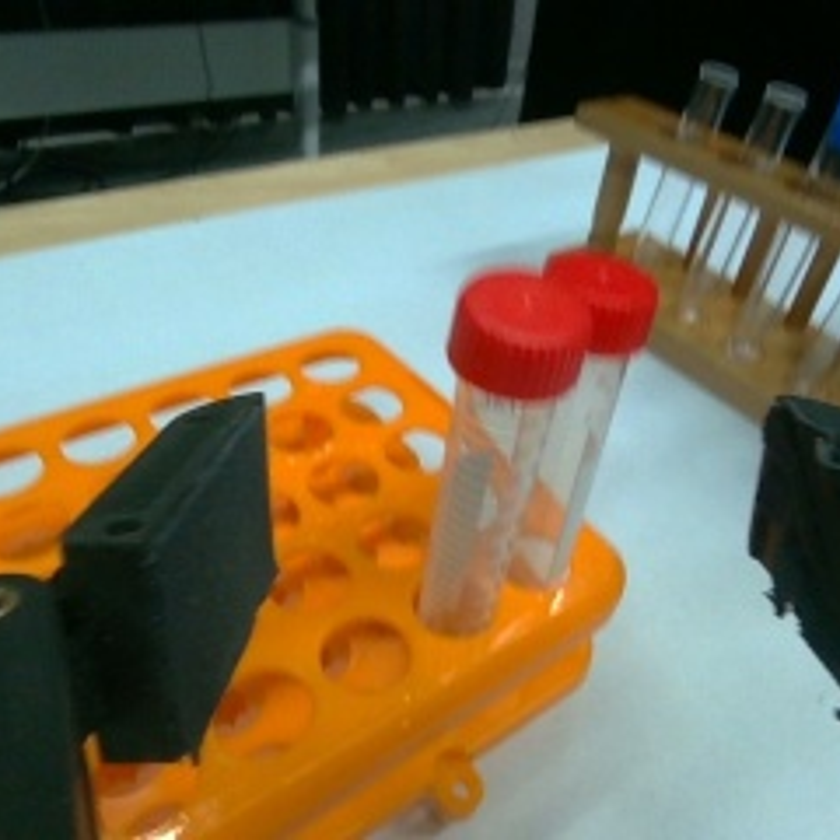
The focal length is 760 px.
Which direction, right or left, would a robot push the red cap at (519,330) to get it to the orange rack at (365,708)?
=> left
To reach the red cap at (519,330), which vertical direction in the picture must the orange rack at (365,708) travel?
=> up
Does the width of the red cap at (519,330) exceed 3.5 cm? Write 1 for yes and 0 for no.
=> 0
